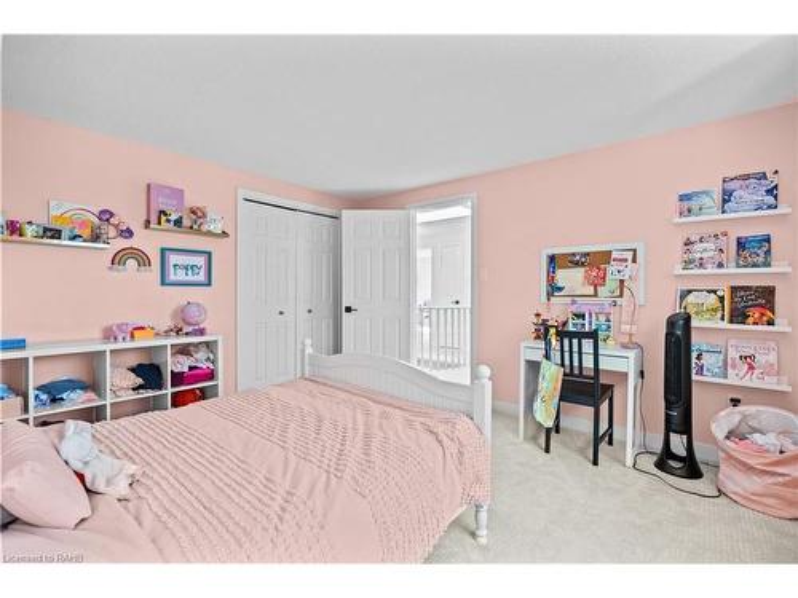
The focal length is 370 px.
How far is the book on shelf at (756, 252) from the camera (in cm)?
232.8
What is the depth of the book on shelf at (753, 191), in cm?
235.0
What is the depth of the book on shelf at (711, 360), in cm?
247.4
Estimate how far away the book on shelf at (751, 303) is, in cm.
233.0
